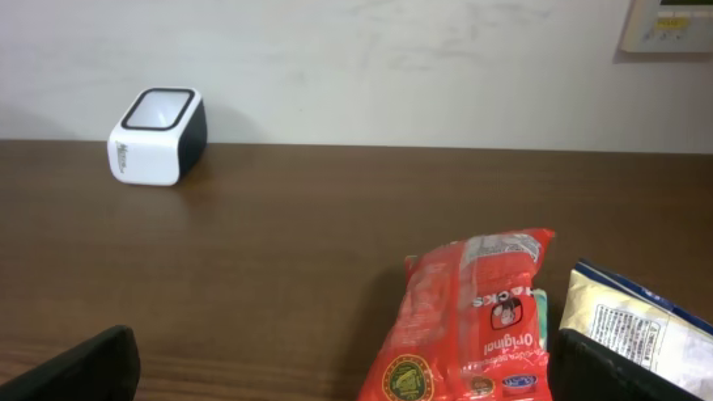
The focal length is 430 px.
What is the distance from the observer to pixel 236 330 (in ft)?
1.05

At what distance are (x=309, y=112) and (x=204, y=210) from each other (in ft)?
0.73

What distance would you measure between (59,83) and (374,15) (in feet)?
1.52

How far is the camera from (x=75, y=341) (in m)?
0.31

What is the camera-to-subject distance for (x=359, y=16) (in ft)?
1.78

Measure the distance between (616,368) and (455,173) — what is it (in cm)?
49.6

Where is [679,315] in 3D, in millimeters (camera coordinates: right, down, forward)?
(201, 71, 271)

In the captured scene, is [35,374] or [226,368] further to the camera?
[226,368]

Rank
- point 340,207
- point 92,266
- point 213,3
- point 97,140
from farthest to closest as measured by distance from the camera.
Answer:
point 97,140, point 213,3, point 340,207, point 92,266

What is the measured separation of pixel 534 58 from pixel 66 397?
24.12 inches

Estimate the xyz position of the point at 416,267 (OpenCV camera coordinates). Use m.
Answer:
(0.041, 0.046, 0.292)

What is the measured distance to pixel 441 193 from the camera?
513mm

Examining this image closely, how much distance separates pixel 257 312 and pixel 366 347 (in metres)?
0.09

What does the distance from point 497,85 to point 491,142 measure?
0.08 metres

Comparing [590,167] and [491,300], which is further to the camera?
[590,167]

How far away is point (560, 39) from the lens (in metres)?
0.55

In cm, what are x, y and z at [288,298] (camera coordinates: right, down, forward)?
(-5.7, 8.1, 35.3)

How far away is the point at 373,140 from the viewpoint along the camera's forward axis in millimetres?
630

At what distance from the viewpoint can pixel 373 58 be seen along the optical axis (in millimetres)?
570

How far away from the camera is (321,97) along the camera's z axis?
0.60 meters

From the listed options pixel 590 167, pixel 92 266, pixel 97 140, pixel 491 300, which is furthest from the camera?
pixel 97 140

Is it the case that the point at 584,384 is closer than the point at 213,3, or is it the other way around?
the point at 584,384

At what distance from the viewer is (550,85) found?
0.58 metres
